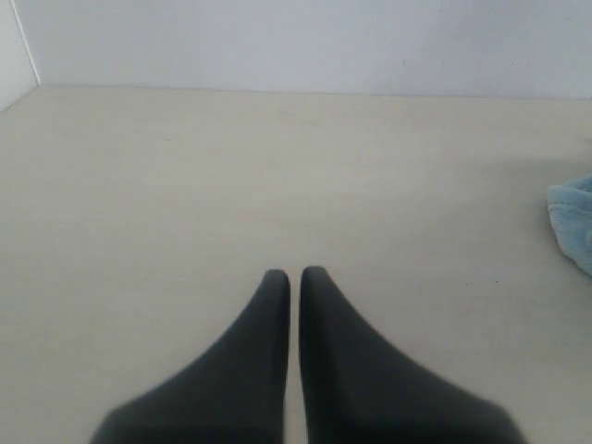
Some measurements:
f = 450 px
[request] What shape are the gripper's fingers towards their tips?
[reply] Narrow and tapered
[request] The towel at <573, 222> — how far ahead of the fingertips along the approach axis?
[reply] 0.260 meters
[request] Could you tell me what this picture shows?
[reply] A dark two-fingered gripper is held over a mostly empty beige surface with a pale wall behind it, and a light blue fabric item is partly visible at the right edge.
[request] Lateral shift needed to align the end effector with the towel at <573, 222>?
[reply] 0.237 meters to the right
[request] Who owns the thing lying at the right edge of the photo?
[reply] I can't tell from the photo who owns it.
